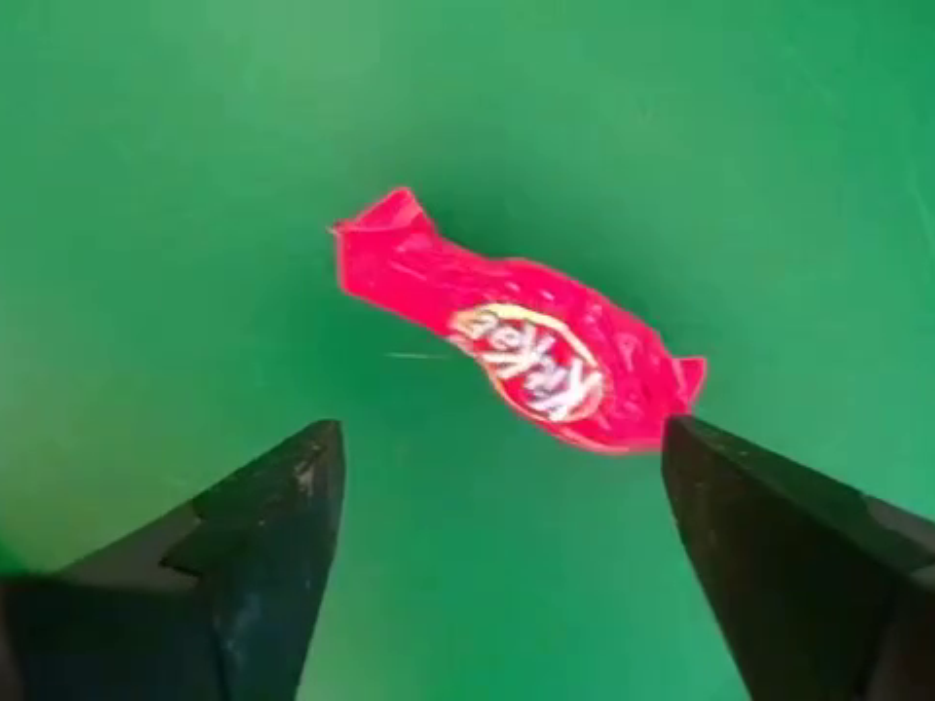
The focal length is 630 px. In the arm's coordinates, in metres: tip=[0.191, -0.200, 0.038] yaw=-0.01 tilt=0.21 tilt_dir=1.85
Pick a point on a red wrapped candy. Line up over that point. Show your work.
Red wrapped candy: at (511, 351)
Where the gripper would land: (496, 392)
Error right in the image: about 0.002 m
Error up in the image: about 0.014 m
Image right, in the arm's axes = (cos(yaw), sin(yaw)) = (cos(-0.01), sin(-0.01)) = (1.000, -0.010)
Image up, in the arm's axes = (-sin(yaw), cos(yaw)) = (0.010, 1.000)
Move = error right * image right + error up * image up = 0.002 * (1.000, -0.010) + 0.014 * (0.010, 1.000) = (0.002, 0.014) m
New position = tip + move = (0.191, -0.200) + (0.002, 0.014) = (0.193, -0.186) m
Length of the move = sqrt(0.002^2 + 0.014^2) = 0.014 m
Lined up before the move (within 0.02 m)? 0.014 < 0.02, so yes
